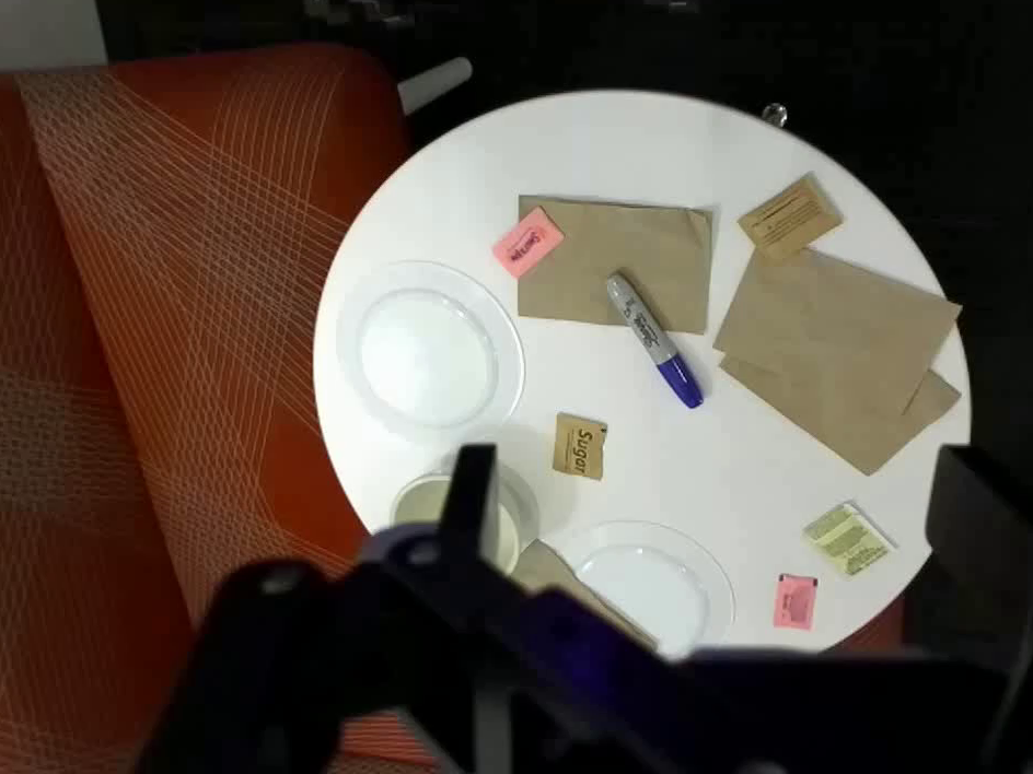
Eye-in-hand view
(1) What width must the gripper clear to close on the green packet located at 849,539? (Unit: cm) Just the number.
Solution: 6.8
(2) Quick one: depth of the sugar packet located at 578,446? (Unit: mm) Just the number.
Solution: 757
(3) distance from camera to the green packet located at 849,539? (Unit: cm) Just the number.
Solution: 74.2
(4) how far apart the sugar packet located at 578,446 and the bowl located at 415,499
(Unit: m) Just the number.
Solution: 0.173
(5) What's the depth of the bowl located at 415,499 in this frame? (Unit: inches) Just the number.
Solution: 31.2
